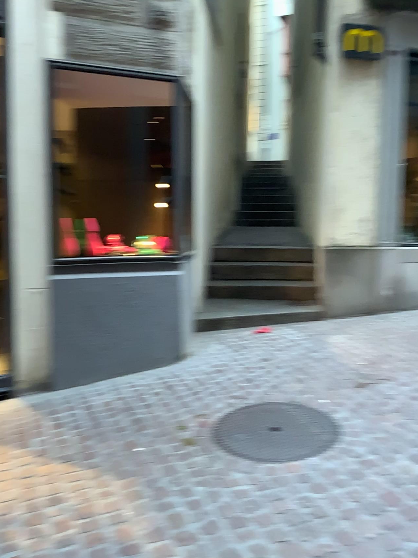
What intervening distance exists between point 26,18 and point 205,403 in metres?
2.91

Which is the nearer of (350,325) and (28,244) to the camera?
(28,244)

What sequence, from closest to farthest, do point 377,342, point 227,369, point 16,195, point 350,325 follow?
point 16,195 < point 227,369 < point 377,342 < point 350,325

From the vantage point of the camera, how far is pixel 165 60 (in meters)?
4.08

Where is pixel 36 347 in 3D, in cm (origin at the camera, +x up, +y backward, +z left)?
(-50, -386, 127)

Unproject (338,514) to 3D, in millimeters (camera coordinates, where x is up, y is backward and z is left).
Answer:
(-971, -2185, -533)

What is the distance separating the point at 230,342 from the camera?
462cm

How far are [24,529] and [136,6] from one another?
11.7 ft

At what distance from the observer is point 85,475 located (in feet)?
8.60

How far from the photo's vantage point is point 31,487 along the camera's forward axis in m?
2.55

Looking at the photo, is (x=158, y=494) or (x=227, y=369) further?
(x=227, y=369)

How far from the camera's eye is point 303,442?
2.79 meters

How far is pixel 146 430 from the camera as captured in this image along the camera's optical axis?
3.04 m

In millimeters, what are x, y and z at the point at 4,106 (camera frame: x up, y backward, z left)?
(1197, -3621, 1425)

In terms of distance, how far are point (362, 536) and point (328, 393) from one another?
4.50 feet

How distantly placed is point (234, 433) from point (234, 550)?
951 millimetres

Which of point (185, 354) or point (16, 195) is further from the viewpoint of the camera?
point (185, 354)

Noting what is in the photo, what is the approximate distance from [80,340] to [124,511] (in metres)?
1.85

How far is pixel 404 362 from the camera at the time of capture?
3843 mm

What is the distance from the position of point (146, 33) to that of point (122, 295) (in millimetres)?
2034

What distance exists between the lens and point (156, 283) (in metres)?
4.18

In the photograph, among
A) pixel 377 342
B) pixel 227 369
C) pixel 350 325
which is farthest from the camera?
pixel 350 325

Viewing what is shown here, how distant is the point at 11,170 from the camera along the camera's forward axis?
3.63m
